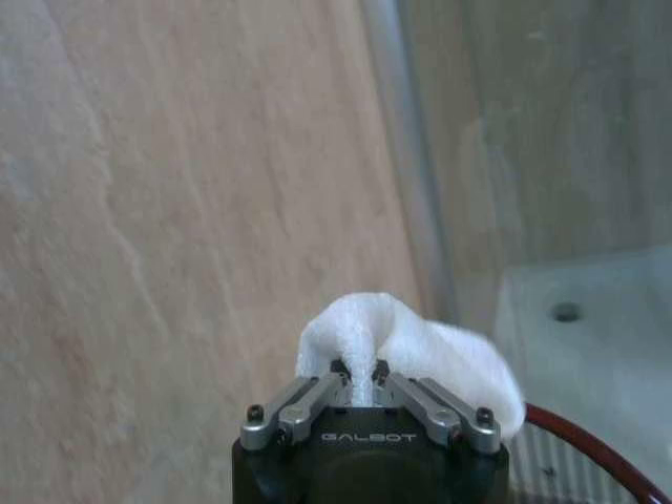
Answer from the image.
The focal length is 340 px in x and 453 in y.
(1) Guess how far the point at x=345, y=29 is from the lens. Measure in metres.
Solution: The point at x=345, y=29 sits about 0.308 m away.
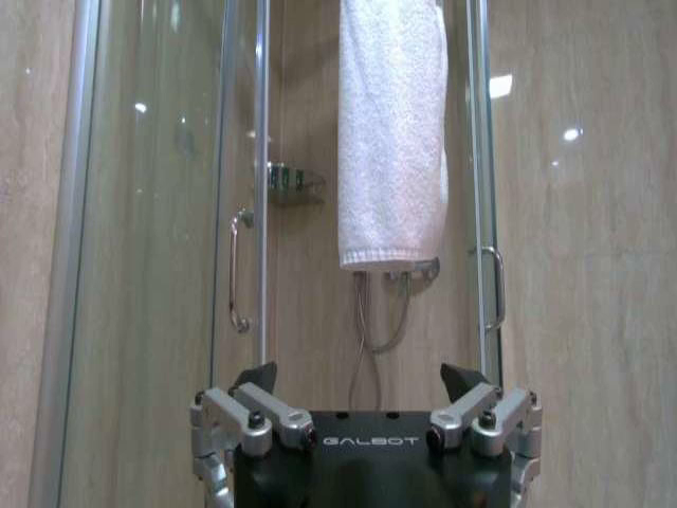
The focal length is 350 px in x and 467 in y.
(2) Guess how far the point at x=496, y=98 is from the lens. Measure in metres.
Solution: The point at x=496, y=98 sits about 1.206 m away.
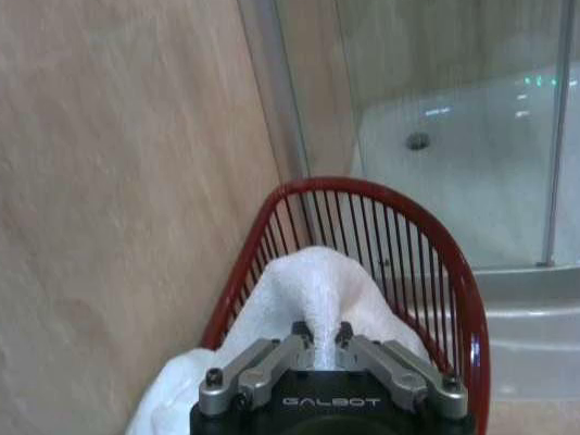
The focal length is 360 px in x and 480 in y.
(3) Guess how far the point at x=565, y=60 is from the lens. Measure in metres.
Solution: The point at x=565, y=60 sits about 0.373 m away.
